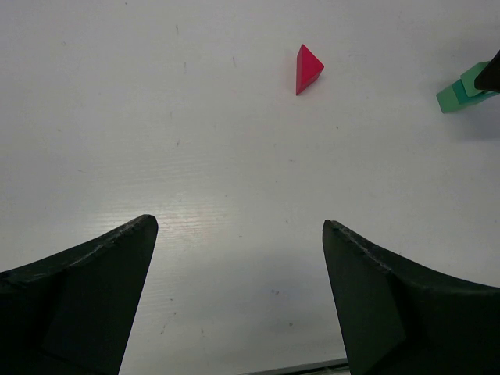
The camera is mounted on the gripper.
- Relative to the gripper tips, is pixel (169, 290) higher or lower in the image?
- Pixel (169, 290) is lower in the image.
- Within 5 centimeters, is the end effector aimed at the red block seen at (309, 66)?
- No
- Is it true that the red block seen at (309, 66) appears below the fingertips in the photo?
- No.
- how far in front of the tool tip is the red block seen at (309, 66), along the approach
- It's 280 millimeters.
